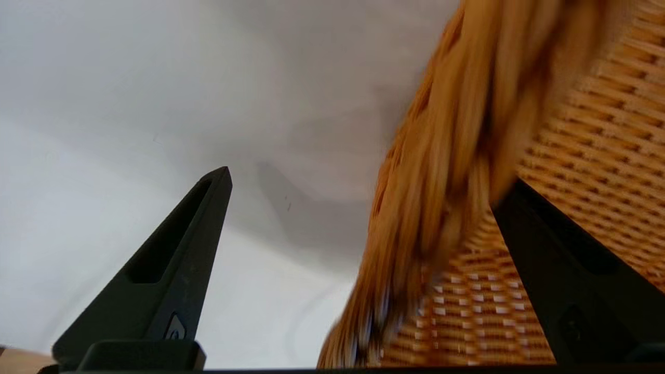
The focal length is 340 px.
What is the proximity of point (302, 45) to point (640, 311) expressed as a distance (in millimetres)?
123

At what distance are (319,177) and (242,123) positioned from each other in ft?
0.145

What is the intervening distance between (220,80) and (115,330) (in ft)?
0.321

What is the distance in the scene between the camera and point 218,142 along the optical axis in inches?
5.82

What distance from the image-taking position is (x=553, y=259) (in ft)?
0.273

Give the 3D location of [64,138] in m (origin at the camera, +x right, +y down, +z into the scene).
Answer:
(-0.115, -0.022, 0.140)

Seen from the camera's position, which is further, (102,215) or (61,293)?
(61,293)

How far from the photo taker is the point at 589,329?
2.83 inches

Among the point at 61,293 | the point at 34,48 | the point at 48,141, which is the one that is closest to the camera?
the point at 34,48

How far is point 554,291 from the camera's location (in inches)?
3.29

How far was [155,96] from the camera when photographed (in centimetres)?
13.3

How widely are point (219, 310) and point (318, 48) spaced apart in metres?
0.184

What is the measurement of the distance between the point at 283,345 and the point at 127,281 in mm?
217

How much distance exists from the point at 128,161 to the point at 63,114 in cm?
2.9

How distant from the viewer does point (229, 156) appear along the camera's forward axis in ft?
0.501

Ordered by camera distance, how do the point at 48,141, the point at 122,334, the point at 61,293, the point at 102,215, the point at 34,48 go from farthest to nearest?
the point at 61,293 > the point at 102,215 > the point at 48,141 > the point at 34,48 > the point at 122,334

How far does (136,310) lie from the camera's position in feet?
0.217

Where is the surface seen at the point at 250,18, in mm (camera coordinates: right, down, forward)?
(-31, -61, 118)

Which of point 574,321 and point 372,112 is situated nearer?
point 574,321

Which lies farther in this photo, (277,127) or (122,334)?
(277,127)

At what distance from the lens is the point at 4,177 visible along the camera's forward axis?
149mm

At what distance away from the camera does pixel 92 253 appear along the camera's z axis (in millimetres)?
183

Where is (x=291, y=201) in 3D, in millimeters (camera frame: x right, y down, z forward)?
(-24, 5, 173)
